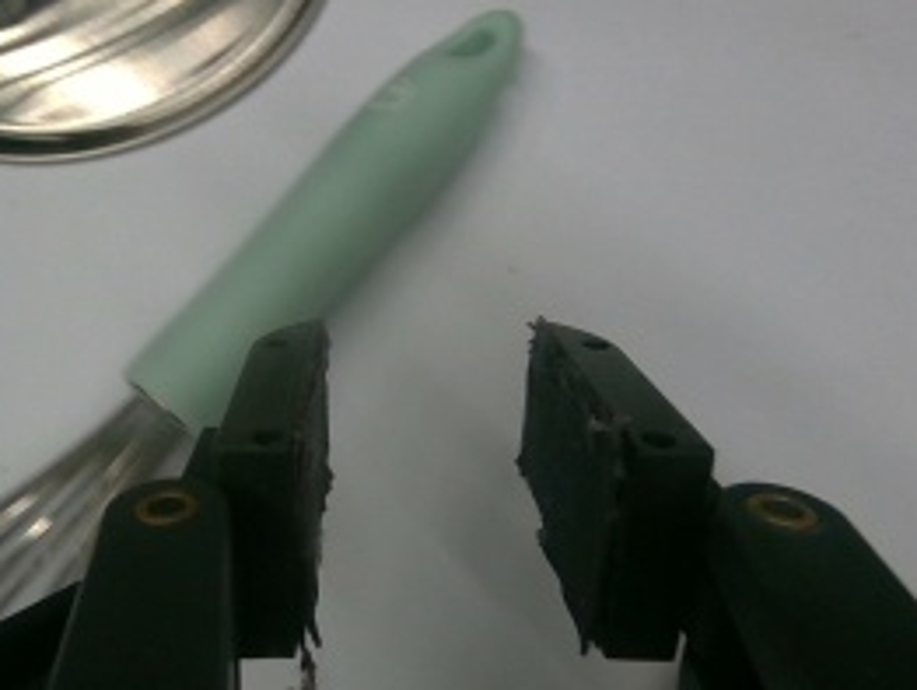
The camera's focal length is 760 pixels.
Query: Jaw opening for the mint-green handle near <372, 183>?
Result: 2.4 cm
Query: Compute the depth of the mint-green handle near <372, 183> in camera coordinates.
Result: 17.0 cm
